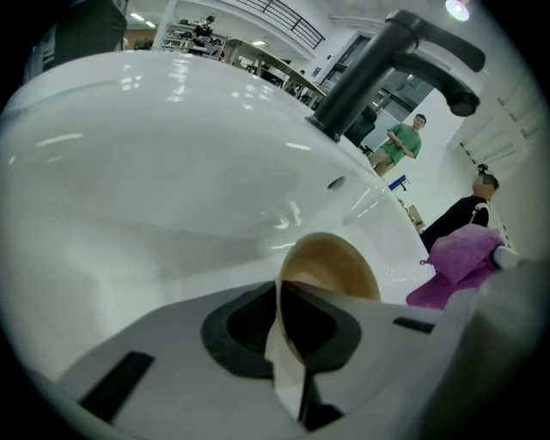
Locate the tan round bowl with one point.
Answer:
(336, 270)

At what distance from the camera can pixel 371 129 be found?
1.470 m

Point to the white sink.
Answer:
[172,190]

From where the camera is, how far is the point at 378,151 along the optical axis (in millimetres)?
1494
